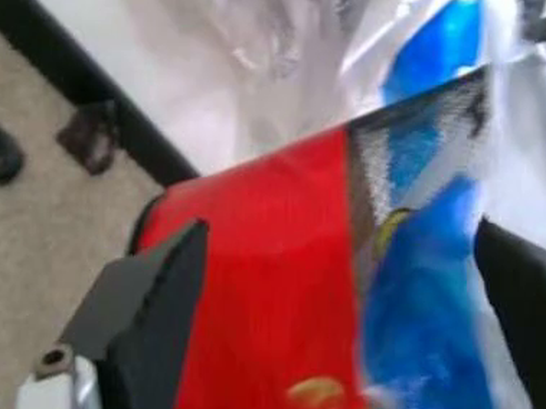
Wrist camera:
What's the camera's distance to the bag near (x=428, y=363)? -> About 187 millimeters
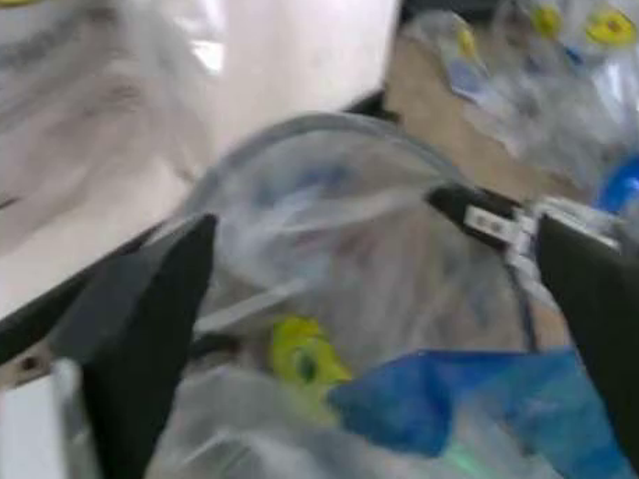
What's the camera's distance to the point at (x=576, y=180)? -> About 808 millimeters
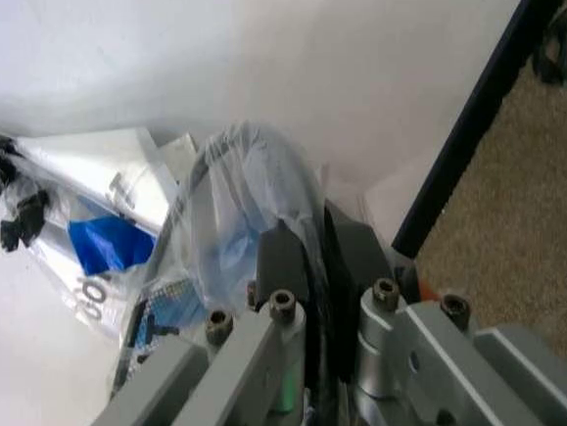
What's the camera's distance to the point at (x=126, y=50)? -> About 337 millimeters
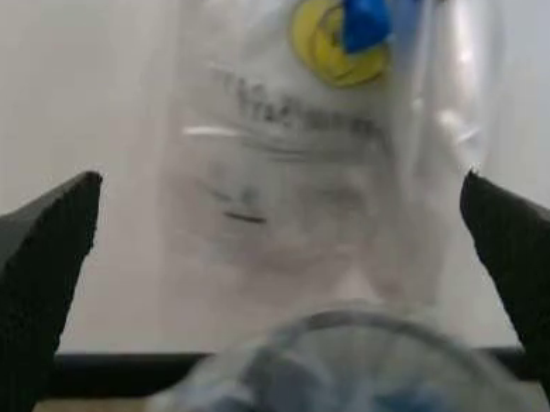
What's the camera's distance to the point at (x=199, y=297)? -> About 543 millimeters
